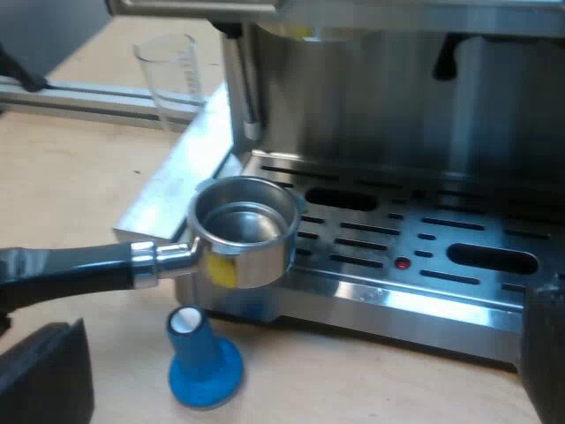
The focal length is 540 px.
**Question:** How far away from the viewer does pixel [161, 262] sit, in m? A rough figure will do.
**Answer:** approx. 0.29 m

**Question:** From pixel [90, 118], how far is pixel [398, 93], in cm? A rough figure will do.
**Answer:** approx. 38 cm

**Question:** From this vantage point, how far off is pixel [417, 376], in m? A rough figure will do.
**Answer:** approx. 0.36 m

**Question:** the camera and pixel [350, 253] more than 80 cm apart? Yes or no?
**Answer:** no

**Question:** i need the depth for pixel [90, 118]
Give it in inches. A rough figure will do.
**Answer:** approx. 24 in

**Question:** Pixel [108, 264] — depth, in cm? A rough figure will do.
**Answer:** approx. 28 cm

